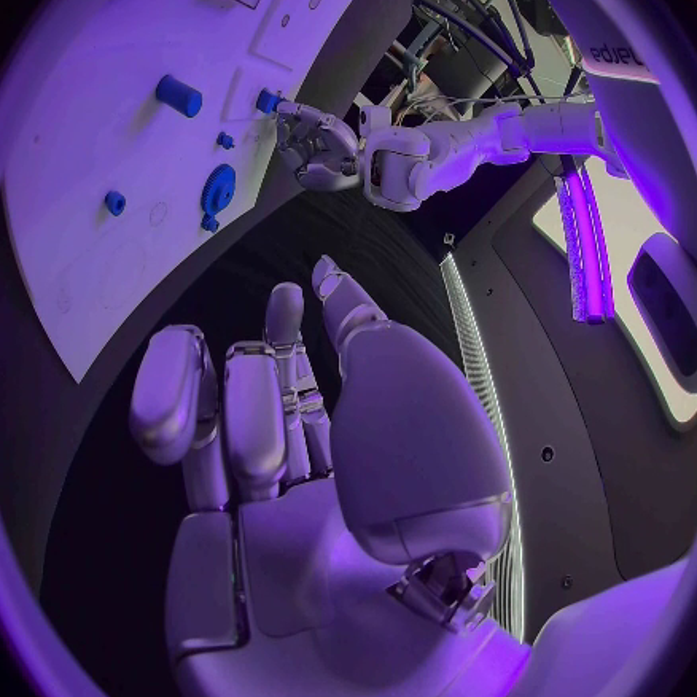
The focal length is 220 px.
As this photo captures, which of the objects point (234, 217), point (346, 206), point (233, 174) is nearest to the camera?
point (233, 174)

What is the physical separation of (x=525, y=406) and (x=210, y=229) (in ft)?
5.585

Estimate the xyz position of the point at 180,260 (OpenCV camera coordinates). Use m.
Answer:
(-0.238, -0.101, 0.239)

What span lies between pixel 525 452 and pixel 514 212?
214.1 centimetres

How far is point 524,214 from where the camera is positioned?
5.584 feet

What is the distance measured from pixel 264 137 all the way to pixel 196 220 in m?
0.152

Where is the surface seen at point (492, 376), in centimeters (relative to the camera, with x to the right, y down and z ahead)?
(114.9, 17.5, 148.0)

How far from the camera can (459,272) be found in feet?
8.020

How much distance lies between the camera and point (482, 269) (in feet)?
6.756

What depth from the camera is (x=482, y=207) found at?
2.320m

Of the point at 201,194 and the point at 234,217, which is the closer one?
the point at 201,194

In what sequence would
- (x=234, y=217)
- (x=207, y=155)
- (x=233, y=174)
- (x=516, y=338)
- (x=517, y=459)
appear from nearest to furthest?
(x=207, y=155), (x=233, y=174), (x=234, y=217), (x=517, y=459), (x=516, y=338)

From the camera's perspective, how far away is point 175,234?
0.662ft

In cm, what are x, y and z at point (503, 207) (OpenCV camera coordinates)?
(194.6, -142.2, 205.8)

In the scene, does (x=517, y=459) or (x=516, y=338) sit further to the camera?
(x=516, y=338)

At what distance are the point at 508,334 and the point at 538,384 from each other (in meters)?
0.474

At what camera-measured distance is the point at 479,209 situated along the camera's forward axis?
2348 mm

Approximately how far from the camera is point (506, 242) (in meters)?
1.831

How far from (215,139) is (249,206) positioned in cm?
21.1

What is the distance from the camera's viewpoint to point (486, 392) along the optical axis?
1.468m

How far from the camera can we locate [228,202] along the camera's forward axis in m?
0.250

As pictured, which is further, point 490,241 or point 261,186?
point 490,241

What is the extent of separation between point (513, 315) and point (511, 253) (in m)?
0.655
